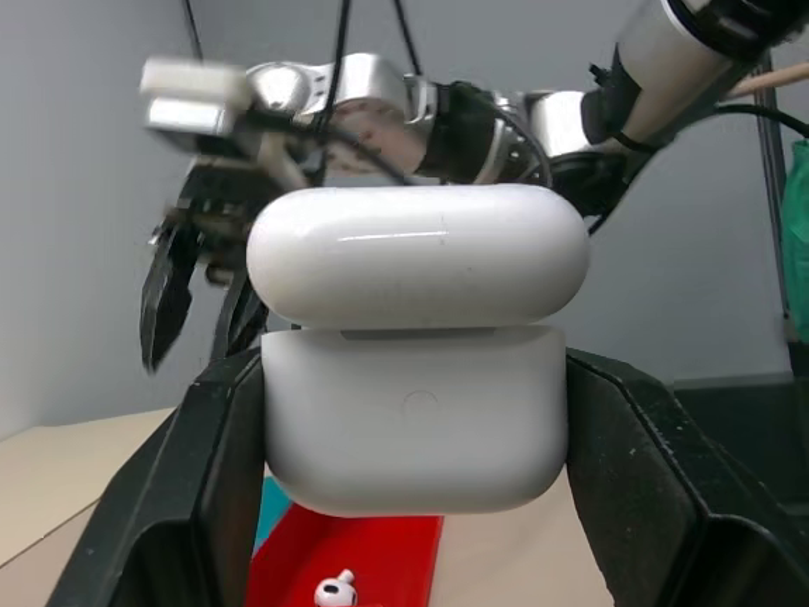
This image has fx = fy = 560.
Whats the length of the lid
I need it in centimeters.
5cm

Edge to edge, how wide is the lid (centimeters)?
2cm

